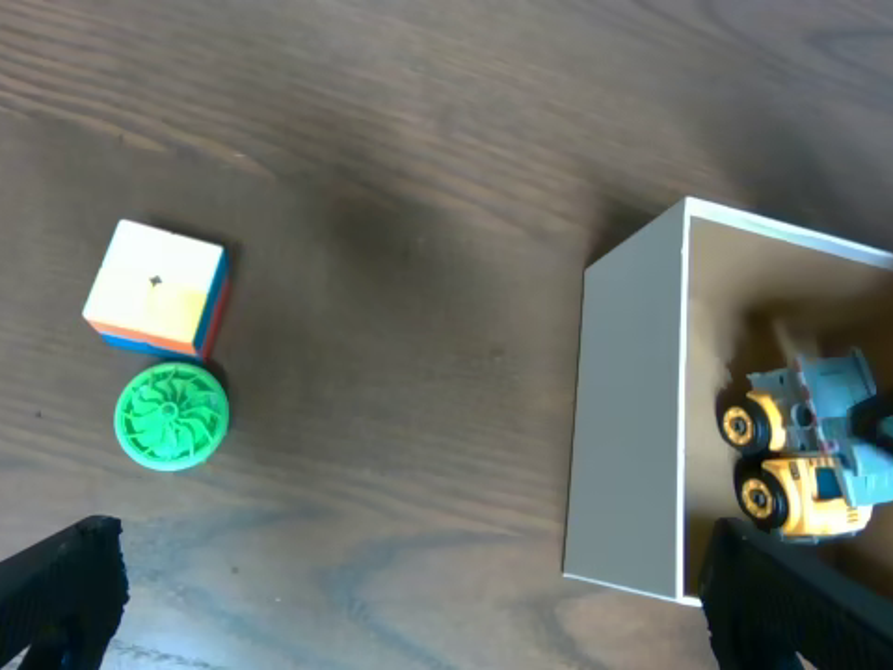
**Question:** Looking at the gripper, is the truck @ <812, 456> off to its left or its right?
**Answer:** Right.

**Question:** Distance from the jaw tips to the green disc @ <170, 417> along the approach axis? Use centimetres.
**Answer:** 16.7 centimetres.

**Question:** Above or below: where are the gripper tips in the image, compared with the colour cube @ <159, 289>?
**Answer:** Below.

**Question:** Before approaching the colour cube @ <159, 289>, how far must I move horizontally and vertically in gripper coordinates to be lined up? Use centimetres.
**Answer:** 11.2 centimetres to the left / 3.0 centimetres down.

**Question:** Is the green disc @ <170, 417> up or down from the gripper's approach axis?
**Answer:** Down.

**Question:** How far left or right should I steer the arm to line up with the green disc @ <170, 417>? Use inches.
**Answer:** 4.3 inches to the left.

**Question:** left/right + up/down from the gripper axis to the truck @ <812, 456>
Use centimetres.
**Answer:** 22.3 centimetres to the right / 13.2 centimetres down.

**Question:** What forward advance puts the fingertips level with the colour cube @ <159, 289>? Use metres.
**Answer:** 0.185 metres.

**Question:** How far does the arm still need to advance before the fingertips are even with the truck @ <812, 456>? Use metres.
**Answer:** 0.195 metres.

